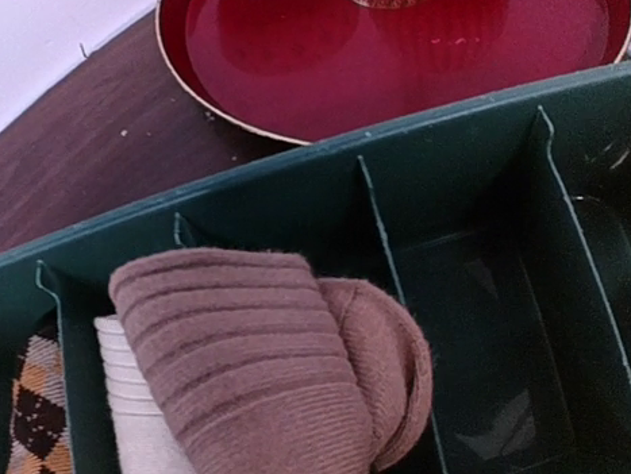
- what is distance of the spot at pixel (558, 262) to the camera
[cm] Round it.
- 14cm.
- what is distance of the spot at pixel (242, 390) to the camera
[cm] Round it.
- 7cm.
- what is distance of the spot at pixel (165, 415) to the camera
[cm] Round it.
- 8cm.
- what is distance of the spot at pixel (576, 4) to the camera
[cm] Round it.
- 23cm.
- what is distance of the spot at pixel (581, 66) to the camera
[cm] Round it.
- 21cm.
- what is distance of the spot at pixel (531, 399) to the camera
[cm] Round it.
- 17cm.
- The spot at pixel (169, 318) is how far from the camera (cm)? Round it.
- 8cm.
